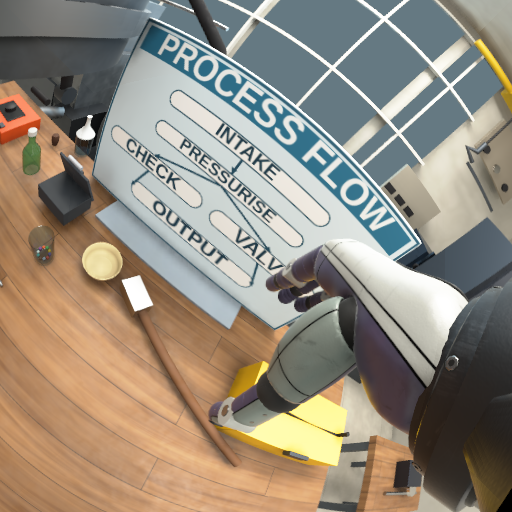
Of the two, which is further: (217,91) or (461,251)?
(461,251)

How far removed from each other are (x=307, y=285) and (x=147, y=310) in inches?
20.48

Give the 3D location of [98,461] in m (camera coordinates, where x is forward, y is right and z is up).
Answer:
(0.301, -0.339, -0.442)

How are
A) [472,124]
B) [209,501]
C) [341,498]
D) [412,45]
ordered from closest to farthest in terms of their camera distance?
[209,501]
[341,498]
[412,45]
[472,124]

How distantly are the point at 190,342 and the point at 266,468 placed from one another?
44.4 cm

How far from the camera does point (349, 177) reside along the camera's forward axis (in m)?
0.45

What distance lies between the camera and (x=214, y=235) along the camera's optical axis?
0.65m

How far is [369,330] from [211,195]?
56.3cm

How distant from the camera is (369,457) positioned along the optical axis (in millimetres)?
873

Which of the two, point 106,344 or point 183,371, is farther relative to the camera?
point 183,371

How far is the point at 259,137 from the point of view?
459 millimetres

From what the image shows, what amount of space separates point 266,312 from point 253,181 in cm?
42.7

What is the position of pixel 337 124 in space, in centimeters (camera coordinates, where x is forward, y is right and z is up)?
(217.5, 85.8, 138.4)

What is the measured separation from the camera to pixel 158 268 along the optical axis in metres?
0.67

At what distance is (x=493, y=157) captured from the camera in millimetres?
1521

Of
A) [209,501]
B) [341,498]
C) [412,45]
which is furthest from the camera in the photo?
[412,45]

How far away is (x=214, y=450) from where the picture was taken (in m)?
0.47

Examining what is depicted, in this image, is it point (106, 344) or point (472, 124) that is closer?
point (106, 344)

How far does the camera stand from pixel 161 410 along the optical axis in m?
0.47

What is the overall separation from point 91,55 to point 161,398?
2.446 feet

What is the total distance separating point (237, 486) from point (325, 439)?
0.28 meters

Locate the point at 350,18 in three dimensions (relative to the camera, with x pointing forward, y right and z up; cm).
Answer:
(142.0, 94.1, 236.5)

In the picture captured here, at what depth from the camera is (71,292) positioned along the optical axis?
1.570ft
